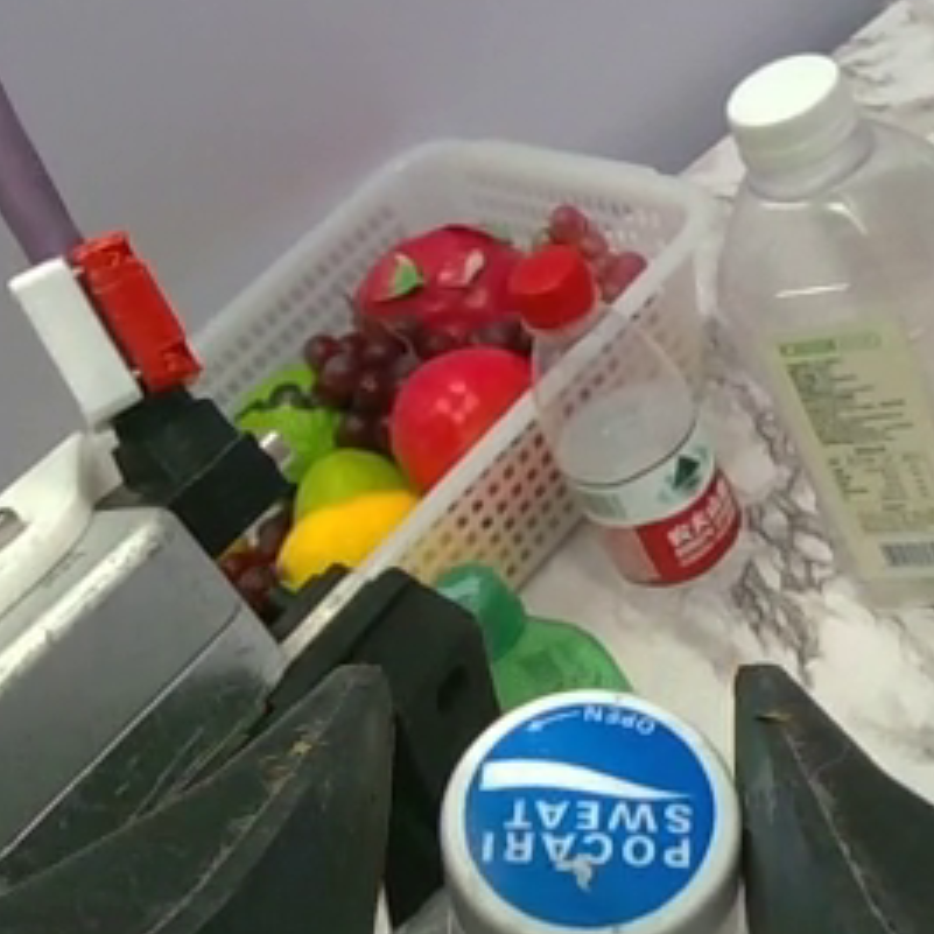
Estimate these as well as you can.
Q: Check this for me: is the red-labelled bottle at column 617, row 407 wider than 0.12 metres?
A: no
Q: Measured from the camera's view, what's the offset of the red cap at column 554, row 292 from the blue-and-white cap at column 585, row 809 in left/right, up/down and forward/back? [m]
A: left: 0.020 metres / up: 0.112 metres / forward: 0.390 metres
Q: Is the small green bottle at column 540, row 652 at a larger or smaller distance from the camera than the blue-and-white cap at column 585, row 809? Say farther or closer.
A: farther
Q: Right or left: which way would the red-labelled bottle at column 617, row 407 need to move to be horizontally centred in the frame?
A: left
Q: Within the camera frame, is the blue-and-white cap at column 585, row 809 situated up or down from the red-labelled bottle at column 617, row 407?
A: down
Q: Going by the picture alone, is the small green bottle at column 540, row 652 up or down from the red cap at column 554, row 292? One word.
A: down
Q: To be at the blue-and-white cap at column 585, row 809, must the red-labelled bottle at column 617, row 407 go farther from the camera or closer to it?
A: closer
